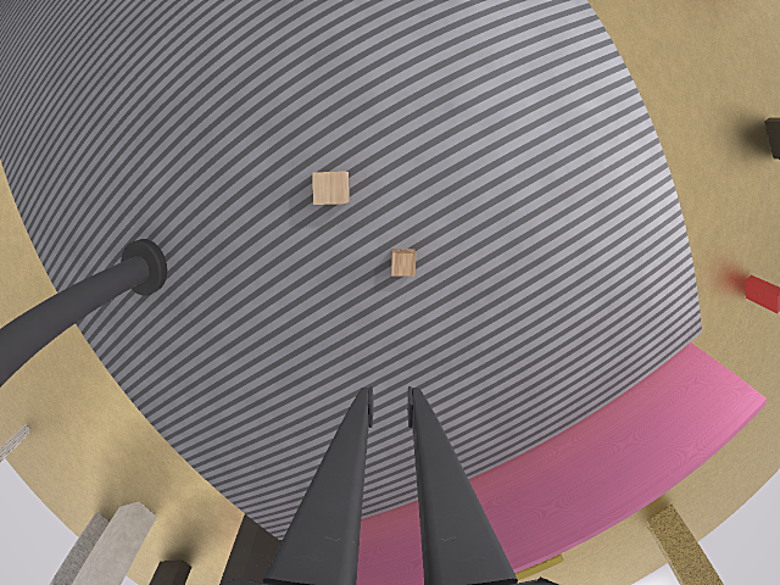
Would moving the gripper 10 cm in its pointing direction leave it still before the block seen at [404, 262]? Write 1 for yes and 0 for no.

1

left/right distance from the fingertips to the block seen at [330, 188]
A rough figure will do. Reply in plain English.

Roughly 7 cm left for the block seen at [330, 188].

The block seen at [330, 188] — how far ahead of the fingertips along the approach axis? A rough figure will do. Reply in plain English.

Estimated 28 cm.

